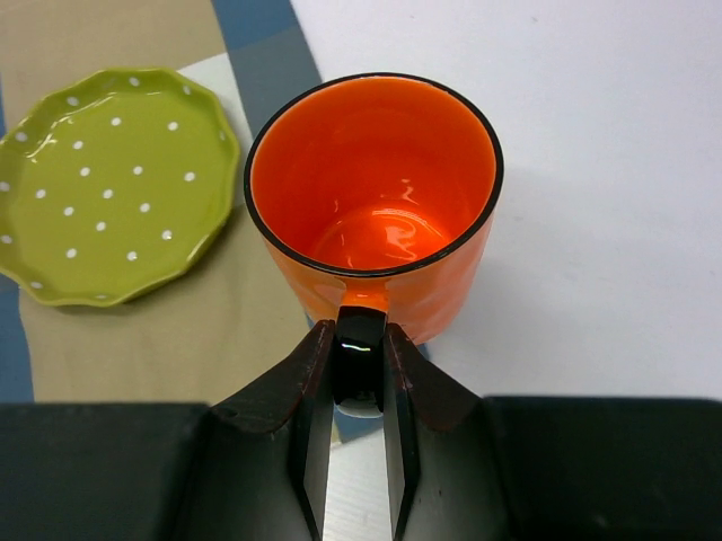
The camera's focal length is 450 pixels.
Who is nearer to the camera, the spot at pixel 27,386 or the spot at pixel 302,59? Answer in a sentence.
Between the spot at pixel 27,386 and the spot at pixel 302,59, the one closer to the camera is the spot at pixel 27,386.
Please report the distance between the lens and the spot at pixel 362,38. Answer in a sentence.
Along the camera's viewing axis, the spot at pixel 362,38 is 14.3 inches out.
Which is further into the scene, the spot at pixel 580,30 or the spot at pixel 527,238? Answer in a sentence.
Between the spot at pixel 580,30 and the spot at pixel 527,238, the one lying at greater depth is the spot at pixel 580,30.
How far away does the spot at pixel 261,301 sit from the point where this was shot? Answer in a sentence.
The distance from the camera to the spot at pixel 261,301 is 11.9 inches.
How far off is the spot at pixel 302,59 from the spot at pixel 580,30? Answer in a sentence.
distance from the spot at pixel 580,30 to the spot at pixel 302,59 is roughly 8.8 inches
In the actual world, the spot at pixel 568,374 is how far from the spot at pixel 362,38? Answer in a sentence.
The actual distance between the spot at pixel 568,374 and the spot at pixel 362,38 is close to 11.7 inches.
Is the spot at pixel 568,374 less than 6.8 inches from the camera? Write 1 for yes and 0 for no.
0
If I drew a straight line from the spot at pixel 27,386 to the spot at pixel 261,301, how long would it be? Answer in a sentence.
The straight-line distance between the spot at pixel 27,386 and the spot at pixel 261,301 is 6.7 inches.
